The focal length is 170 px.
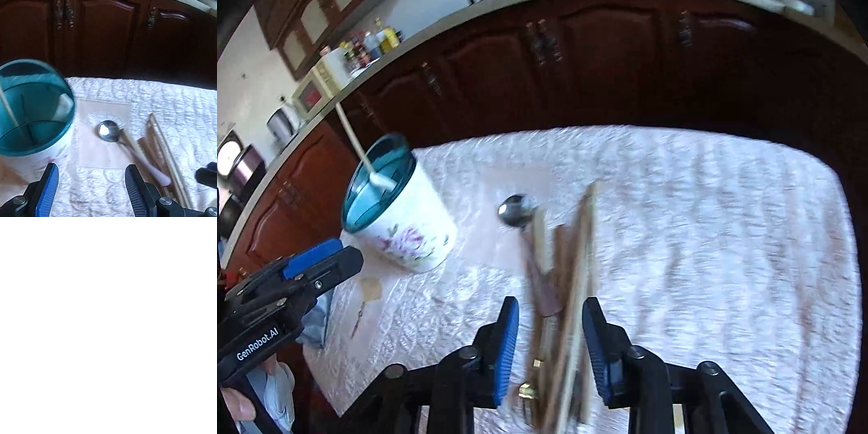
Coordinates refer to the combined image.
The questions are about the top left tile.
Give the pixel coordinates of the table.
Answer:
(191, 113)

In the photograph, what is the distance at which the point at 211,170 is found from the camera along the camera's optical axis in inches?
6.41

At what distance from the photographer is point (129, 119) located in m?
0.336

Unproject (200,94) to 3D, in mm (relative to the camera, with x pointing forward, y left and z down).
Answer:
(388, -231, -40)

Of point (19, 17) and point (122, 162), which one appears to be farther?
point (19, 17)

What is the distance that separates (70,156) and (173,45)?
908 millimetres

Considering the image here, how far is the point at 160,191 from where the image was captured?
0.811 ft

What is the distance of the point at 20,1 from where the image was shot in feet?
1.843

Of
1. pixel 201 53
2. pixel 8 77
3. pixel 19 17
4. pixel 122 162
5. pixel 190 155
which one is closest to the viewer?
pixel 8 77

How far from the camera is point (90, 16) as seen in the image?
0.705 metres

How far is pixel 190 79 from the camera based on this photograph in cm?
104.1

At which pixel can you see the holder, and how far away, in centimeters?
(24, 110), 21.4 centimeters

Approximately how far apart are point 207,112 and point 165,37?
2.103 feet

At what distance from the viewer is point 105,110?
0.329 metres

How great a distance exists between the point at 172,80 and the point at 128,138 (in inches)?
36.11

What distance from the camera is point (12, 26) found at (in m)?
0.623

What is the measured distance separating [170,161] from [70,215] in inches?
7.47

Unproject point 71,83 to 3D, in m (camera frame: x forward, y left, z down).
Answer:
(0.325, 0.071, -0.049)

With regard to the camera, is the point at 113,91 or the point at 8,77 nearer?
the point at 8,77
